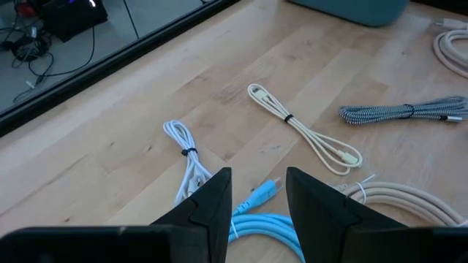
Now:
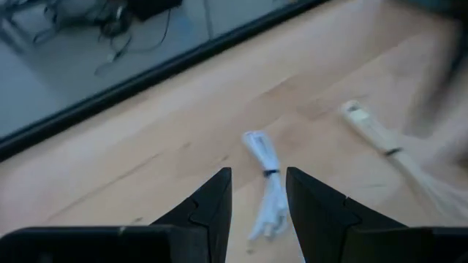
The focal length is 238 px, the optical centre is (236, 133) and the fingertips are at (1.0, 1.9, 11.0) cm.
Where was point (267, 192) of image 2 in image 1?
[187, 167]
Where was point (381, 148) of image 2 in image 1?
[278, 117]
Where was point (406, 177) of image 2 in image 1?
[299, 136]
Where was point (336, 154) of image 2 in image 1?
[245, 128]
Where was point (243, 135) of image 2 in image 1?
[163, 125]
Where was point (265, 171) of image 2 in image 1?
[183, 151]
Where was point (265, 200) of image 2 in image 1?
[186, 173]
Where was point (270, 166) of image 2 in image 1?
[187, 147]
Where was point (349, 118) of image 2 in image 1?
[254, 97]
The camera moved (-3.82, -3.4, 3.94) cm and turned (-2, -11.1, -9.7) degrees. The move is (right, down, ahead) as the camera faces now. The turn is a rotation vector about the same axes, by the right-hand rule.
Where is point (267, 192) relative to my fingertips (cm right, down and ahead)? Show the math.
Match in image 1: (187, 167)
Lens distortion: small
Corrected for the turn = (187, 167) rotated by (2, 11.1, 9.7) degrees = (230, 153)
Parallax in y = 153 − 192 = -39 px
Pixels from centre = 153 − 133 = 20 px
Depth = (focal length × move down − pixels from centre × move ahead) ÷ parallax = (238 × (-3.4) − 20 × 3.94) ÷ (-39) = (-809.2 − 78.8) ÷ (-39) = -888 ÷ (-39) = 22.8 cm
Right of the camera = (x − centre x) × depth ÷ focal length = (267 − 236) × 22.8 ÷ 238 = 3.0 cm
Down from the camera = (y − centre y) × depth ÷ focal length = (192 − 133) × 22.8 ÷ 238 = 5.7 cm
From the fingertips = (right, down, depth) − fingertips = (3.0, 5.7, 22.8) − (1.0, 1.9, 11.0) = (2.0, 3.8, 11.8) cm
Between the fingers? no
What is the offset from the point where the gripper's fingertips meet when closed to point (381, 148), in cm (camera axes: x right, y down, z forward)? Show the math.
Match in image 1: (278, 117)
Lens distortion: small
Corrected for the turn = (278, 117) rotated by (2, 11.1, 9.7) degrees = (331, 119)
Parallax in x = 331 − 381 = -50 px
Pixels from centre = 331 − 236 = 95 px
Depth = (focal length × move right − pixels from centre × move ahead) ÷ parallax = (238 × (-3.82) − 95 × 3.94) ÷ (-50) = (-909.16 − 374.3) ÷ (-50) = -1283.46 ÷ (-50) = 25.7 cm
Right of the camera ≈ 15.9 cm
Down from the camera ≈ 1.6 cm
From the fingertips = (right, down, depth) − fingertips = (15.9, 1.6, 25.7) − (1.0, 1.9, 11.0) = (14.9, -0.3, 14.7) cm
Between the fingers? no
